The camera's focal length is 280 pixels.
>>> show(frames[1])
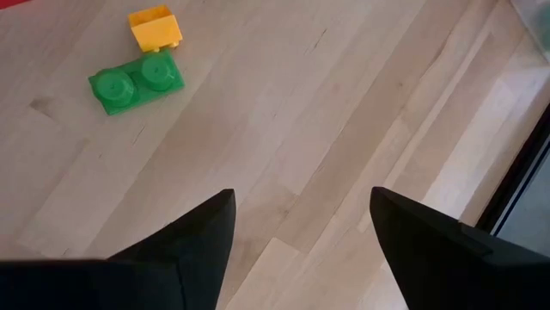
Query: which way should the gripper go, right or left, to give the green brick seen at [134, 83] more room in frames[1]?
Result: Right.
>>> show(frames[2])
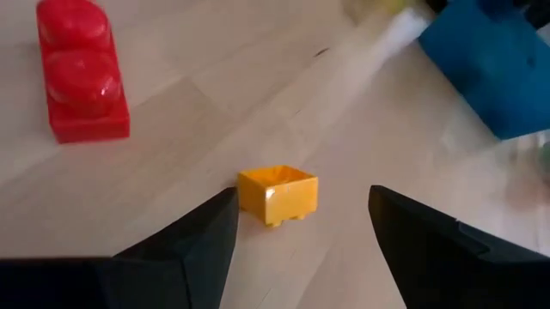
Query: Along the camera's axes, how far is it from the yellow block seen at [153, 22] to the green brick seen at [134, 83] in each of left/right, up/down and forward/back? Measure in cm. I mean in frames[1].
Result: 1.6cm left / 4.2cm down / 0.5cm forward.
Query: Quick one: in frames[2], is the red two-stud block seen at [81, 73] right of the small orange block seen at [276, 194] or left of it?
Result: Left.
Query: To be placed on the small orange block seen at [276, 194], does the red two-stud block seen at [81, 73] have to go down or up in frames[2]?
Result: Down.
